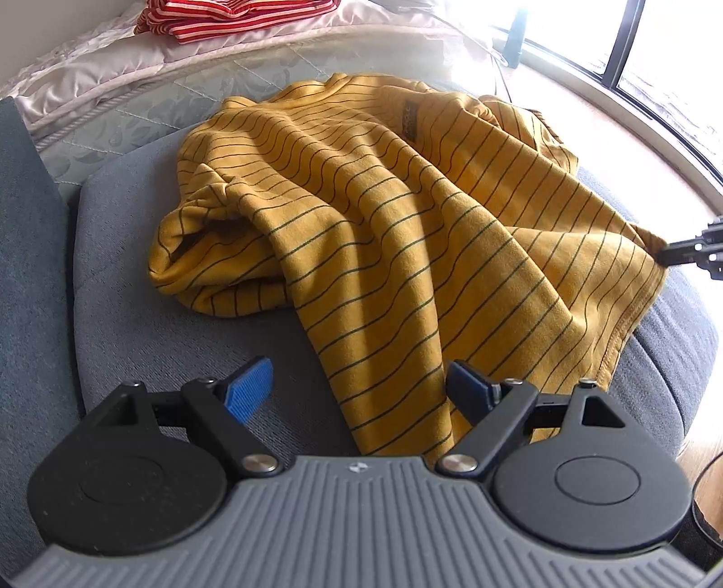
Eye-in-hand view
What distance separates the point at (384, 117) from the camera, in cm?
30.2 cm.
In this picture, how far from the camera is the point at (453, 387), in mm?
128 mm.
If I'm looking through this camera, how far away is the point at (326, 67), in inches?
15.5 in.
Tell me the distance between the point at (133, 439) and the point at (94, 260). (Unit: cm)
24.1 cm.
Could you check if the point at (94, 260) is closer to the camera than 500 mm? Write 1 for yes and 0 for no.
1
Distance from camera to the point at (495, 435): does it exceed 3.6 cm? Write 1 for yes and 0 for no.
1
